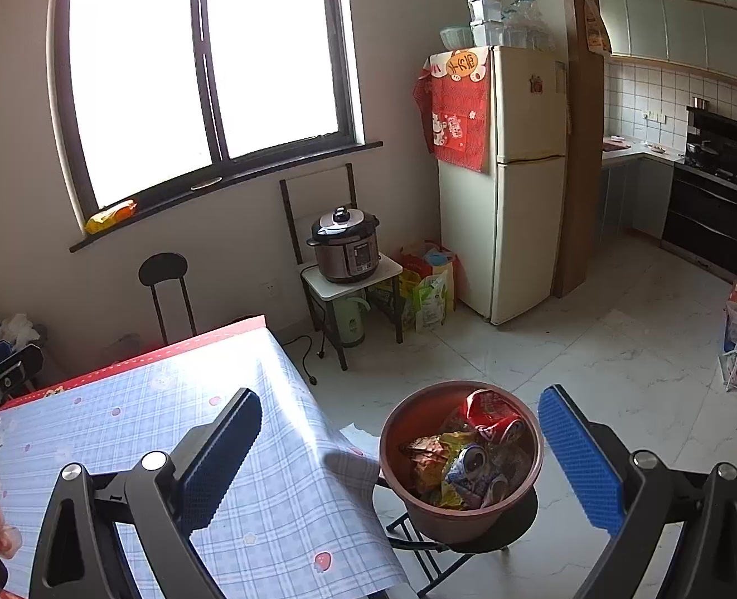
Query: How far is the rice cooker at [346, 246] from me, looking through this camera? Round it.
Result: 135 cm, roughly.
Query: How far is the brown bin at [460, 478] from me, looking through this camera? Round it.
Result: 42 cm, roughly.
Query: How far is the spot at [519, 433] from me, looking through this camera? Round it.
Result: 47 cm, roughly.
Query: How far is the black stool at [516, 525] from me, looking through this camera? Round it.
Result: 56 cm, roughly.
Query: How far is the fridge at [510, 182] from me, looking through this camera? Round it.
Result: 130 cm, roughly.
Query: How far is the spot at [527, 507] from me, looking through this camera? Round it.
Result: 58 cm, roughly.
